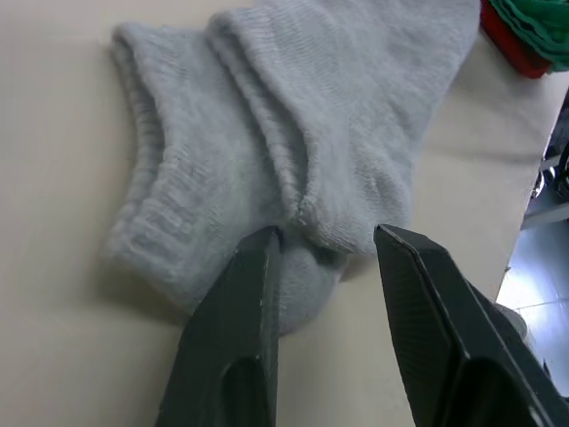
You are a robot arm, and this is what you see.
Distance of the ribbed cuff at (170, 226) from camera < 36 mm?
No

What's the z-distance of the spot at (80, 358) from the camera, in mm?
About 72 mm

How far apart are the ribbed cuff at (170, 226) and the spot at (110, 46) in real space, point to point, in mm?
About 51 mm

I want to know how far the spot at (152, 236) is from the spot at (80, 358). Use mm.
About 26 mm

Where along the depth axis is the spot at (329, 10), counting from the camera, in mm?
About 137 mm

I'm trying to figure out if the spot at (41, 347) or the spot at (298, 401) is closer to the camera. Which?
The spot at (41, 347)

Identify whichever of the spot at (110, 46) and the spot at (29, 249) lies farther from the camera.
The spot at (110, 46)

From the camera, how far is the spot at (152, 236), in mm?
About 77 mm

